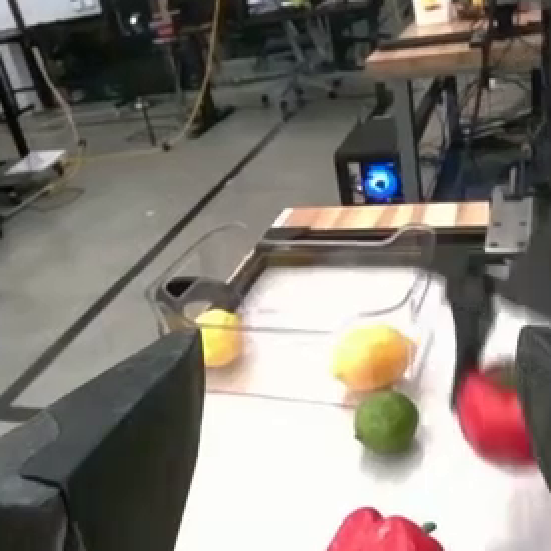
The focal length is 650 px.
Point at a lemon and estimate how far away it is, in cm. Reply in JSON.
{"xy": [376, 350], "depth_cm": 56.7}
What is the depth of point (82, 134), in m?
5.188
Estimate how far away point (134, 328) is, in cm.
243.4
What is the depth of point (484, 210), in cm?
87.8
